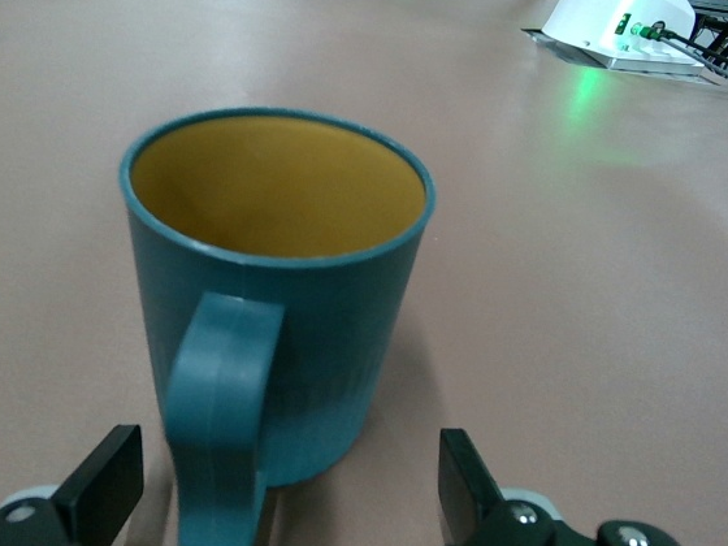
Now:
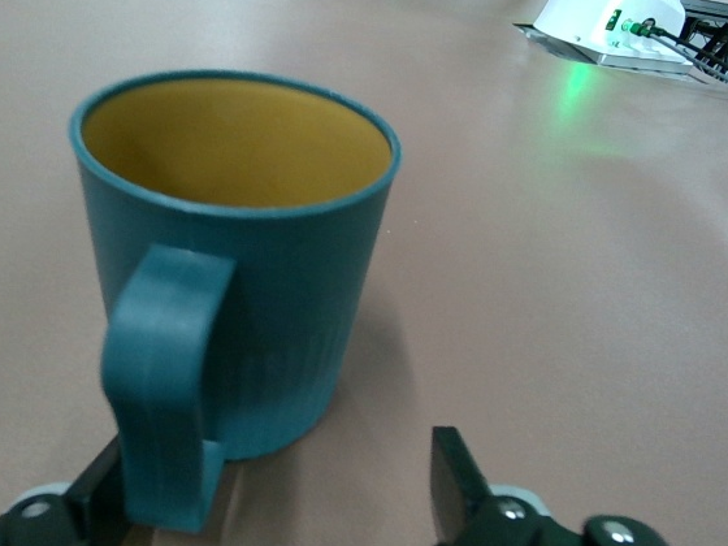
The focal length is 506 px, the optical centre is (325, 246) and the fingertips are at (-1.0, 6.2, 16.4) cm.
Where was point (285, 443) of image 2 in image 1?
[322, 468]
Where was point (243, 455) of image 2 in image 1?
[284, 482]
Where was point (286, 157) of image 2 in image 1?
[317, 190]
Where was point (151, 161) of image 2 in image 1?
[189, 198]
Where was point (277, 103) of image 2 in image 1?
[308, 138]
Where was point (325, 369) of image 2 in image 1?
[361, 398]
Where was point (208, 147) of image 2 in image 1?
[241, 182]
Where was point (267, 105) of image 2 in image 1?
[298, 141]
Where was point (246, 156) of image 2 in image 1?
[277, 189]
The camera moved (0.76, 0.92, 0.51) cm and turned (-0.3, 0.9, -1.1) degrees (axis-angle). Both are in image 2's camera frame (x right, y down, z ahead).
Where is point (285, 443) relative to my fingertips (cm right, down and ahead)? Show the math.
Match in image 1: (322, 468)
Lens distortion: small
Corrected for the turn = (322, 468) rotated by (0.3, -0.9, 1.1) degrees = (310, 465)
Shift in x = 310 − 285 = 25 px
Pixels from centre = 310 − 325 = -15 px
Depth = (focal length × move right − pixels from centre × move ahead) ÷ shift = (506 × 0.76 − (-15) × 0.51) ÷ 25 = (384.56 − (-7.65)) ÷ 25 = 392.21 ÷ 25 = 15.7 cm
Right of the camera = (x − centre x) × depth ÷ focal length = (285 − 325) × 15.7 ÷ 506 = -1.2 cm
Down from the camera = (y − centre y) × depth ÷ focal length = (443 − 246) × 15.7 ÷ 506 = 6.1 cm
From the fingertips = (right, down, depth) − fingertips = (-1.2, 6.1, 15.7) − (-1.0, 6.2, 16.4) = (-0.2, -0.1, -0.7) cm
Is that point where the fingertips would close? yes
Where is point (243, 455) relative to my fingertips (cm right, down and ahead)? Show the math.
Match in image 1: (284, 482)
Lens distortion: small
Corrected for the turn = (284, 482) rotated by (0.3, -0.9, 1.1) degrees = (272, 478)
Shift in x = 272 − 243 = 29 px
Pixels from centre = 272 − 325 = -53 px
Depth = (focal length × move right − pixels from centre × move ahead) ÷ shift = (506 × 0.76 − (-53) × 0.51) ÷ 29 = (384.56 − (-27.03)) ÷ 29 = 411.59 ÷ 29 = 14.2 cm
Right of the camera = (x − centre x) × depth ÷ focal length = (243 − 325) × 14.2 ÷ 506 = -2.3 cm
Down from the camera = (y − centre y) × depth ÷ focal length = (455 − 246) × 14.2 ÷ 506 = 5.9 cm
From the fingertips = (right, down, depth) − fingertips = (-2.3, 5.9, 14.2) − (-1.0, 6.2, 16.4) = (-1.3, -0.3, -2.2) cm
Is that point where the fingertips would close? yes
